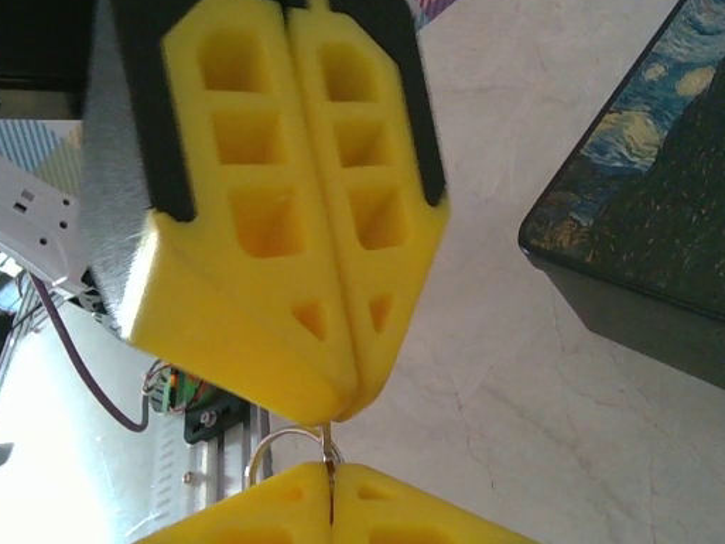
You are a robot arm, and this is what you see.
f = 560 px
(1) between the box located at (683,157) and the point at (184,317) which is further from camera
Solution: The box located at (683,157) is more distant.
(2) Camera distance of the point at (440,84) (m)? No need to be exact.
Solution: I'd estimate 0.53 m.
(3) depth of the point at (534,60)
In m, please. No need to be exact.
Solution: I'd say 0.46 m.
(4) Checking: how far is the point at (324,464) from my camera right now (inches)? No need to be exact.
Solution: Close to 3 in.
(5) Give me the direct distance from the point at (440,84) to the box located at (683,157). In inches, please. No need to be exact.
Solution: My estimate is 13 in.
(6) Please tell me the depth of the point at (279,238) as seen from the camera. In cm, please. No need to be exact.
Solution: Close to 8 cm.
